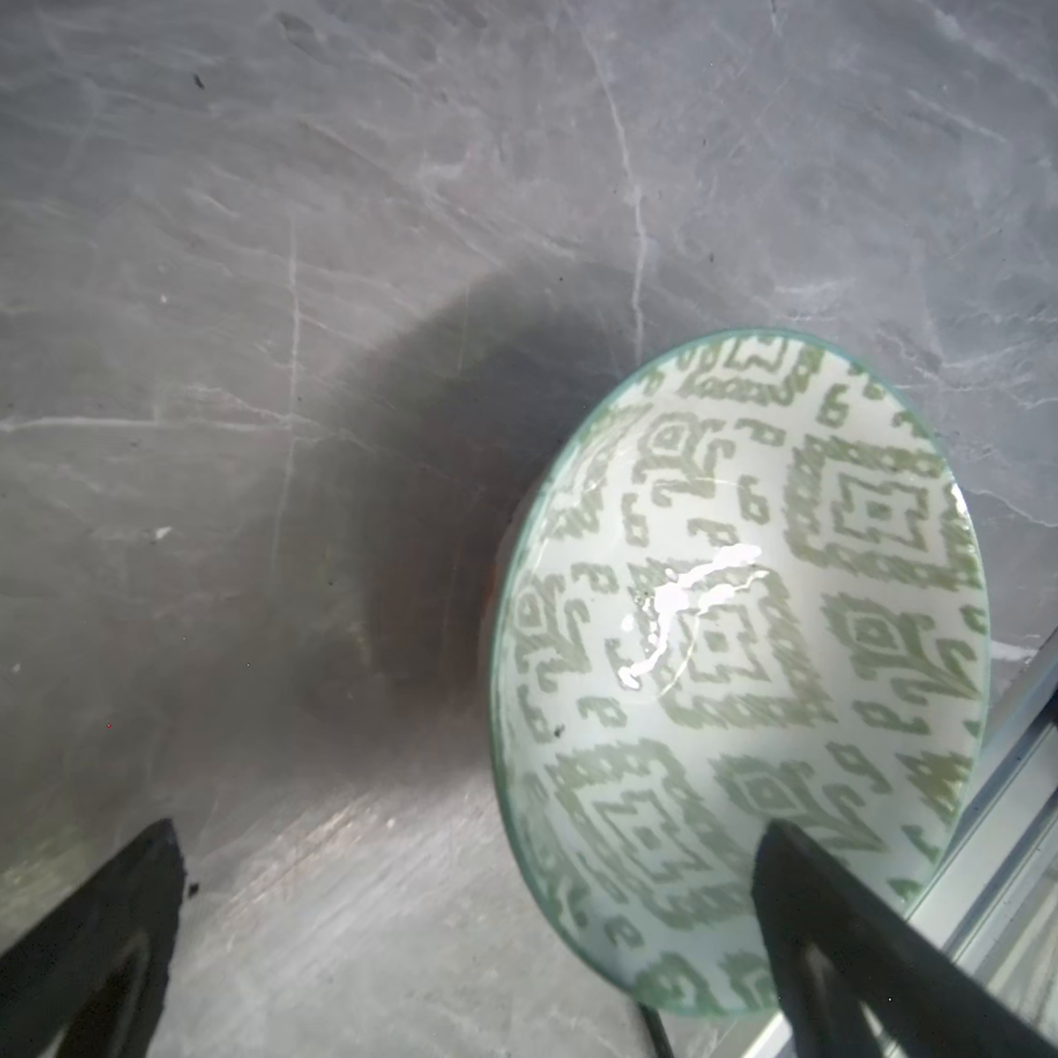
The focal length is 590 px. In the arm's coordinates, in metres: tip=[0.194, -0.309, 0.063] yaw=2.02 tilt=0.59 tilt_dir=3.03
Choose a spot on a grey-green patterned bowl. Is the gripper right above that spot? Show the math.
Grey-green patterned bowl: at (737, 644)
Going straight down, the gripper lands at: (392, 748)
Gap right in the image ≈ 0.091 m
Gap up in the image ≈ 0.021 m
Image right, in the arm's axes = (cos(yaw), sin(yaw)) = (cos(2.02), sin(2.02)) = (-0.434, 0.901)
Image up, in the arm's axes = (-sin(yaw), cos(yaw)) = (-0.901, -0.434)
Move = gap right * image right + gap up * image up = 0.091 * (-0.434, 0.901) + 0.021 * (-0.901, -0.434) = (-0.058, 0.073) m
Target = tip + move = (0.194, -0.309) + (-0.058, 0.073) = (0.136, -0.236) m
Distance to move = sqrt((-0.058)^2 + 0.073^2) = 0.093 m
Lined up (within 0.02 m)? 0.093 >= 0.02, so no
